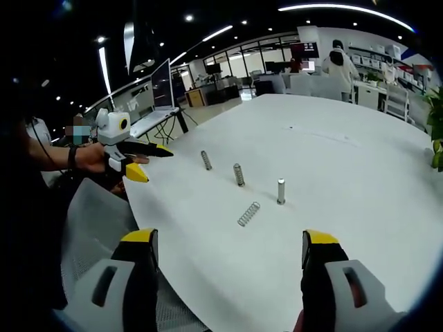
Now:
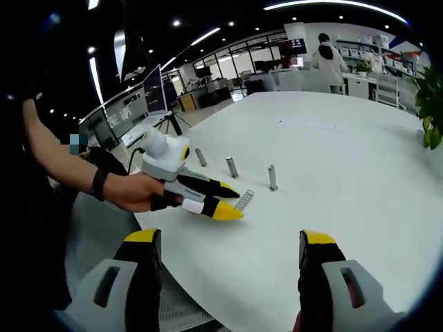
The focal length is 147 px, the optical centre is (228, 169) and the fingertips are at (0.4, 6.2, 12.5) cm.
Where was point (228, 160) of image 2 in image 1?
[235, 167]
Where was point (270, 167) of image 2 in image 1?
[281, 181]
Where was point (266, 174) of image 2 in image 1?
[274, 186]
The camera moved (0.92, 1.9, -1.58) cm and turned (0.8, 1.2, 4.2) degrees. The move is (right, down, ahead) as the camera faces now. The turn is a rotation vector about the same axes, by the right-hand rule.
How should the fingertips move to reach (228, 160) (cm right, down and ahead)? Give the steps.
Same point in image 1: (235, 167)
Lens distortion: small
Corrected for the turn = (235, 167) rotated by (-0.8, -1.2, -4.2) degrees = (232, 169)
Disparity in y = 169 - 160 = 9 px, too small to triangulate
Depth by eye ≈ 32.5 cm
Right of the camera = (x - centre x) × depth / focal length = (228 - 228) × 32.5 / 147 = 0.0 cm
Down from the camera = (y - centre y) × depth / focal length = (160 - 169) × 32.5 / 147 = -2.0 cm
From the fingertips = (right, down, depth) - fingertips = (0.0, -2.0, 32.5) - (0.4, 6.2, 12.5) = (-0.4, -8.2, 20.0) cm
Would closing now pinch that exact spot? no
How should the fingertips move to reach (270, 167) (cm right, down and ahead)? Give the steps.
Same point in image 1: (281, 181)
Lens distortion: too large to triangulate
Depth by eye ≈ 26.1 cm
Right of the camera ≈ 7.9 cm
Down from the camera ≈ -0.4 cm
From the fingertips = (right, down, depth) - fingertips = (7.9, -0.4, 26.1) - (0.4, 6.2, 12.5) = (7.5, -6.6, 13.6) cm
Would closing now pinch that exact spot? no
